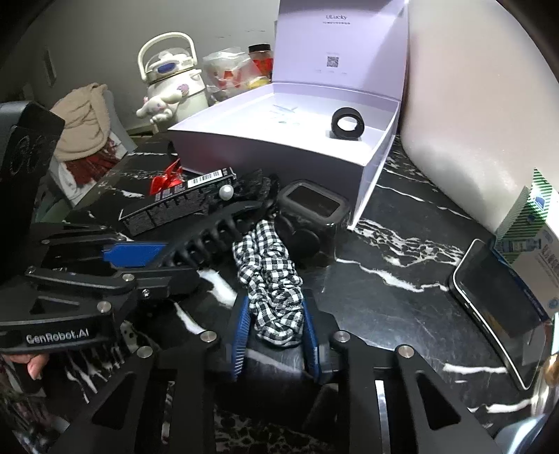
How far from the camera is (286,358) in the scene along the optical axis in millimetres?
109

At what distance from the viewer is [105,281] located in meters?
0.080

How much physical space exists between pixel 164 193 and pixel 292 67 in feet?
0.978

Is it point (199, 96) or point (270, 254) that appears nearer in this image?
point (270, 254)

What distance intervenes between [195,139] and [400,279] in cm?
22.4

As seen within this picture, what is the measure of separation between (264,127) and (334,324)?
0.296 m

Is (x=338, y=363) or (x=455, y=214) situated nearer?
(x=338, y=363)

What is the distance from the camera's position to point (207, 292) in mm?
141

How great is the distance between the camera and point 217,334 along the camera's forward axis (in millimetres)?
79

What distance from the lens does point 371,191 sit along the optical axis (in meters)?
0.189

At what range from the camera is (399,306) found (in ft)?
0.390

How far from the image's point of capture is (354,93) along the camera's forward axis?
0.834 feet

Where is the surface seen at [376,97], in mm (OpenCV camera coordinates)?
(147, -205, 238)

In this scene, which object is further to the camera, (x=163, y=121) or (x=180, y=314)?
(x=163, y=121)

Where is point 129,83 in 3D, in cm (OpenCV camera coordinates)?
(-67.7, -71.6, 62.6)

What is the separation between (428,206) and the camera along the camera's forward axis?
0.171m

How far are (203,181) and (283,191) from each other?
85 millimetres
